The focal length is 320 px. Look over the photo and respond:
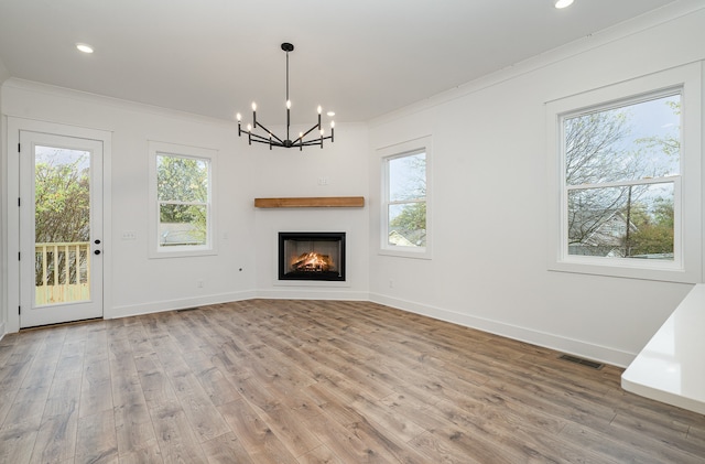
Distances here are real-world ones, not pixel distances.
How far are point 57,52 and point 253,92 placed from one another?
180 centimetres

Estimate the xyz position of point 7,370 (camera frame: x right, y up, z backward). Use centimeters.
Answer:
(-283, -114, -265)

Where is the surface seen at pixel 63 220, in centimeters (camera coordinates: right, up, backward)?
(-350, 13, -392)

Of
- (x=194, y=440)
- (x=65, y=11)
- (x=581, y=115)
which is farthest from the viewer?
(x=581, y=115)

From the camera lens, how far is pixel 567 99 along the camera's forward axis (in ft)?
9.88

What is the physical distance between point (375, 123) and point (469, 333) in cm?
327

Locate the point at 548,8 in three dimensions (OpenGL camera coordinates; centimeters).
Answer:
(149, 171, -247)

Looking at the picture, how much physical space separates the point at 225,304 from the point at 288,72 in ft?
11.0

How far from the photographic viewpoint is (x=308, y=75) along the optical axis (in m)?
3.52

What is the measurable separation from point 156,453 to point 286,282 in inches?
142

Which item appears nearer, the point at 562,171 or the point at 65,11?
the point at 65,11

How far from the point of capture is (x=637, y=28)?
259 centimetres

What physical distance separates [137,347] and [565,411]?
362cm

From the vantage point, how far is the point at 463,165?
153 inches

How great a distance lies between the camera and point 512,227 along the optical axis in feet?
11.2

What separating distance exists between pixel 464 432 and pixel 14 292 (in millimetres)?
4816

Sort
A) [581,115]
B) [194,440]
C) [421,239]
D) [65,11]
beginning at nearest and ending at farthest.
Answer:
[194,440] → [65,11] → [581,115] → [421,239]

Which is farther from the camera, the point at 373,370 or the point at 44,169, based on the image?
the point at 44,169

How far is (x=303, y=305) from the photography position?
478 centimetres

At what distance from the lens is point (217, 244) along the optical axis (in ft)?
16.4

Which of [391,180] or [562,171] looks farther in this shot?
[391,180]

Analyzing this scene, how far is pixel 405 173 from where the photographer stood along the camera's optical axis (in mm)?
4730

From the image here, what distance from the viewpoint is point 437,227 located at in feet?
13.6
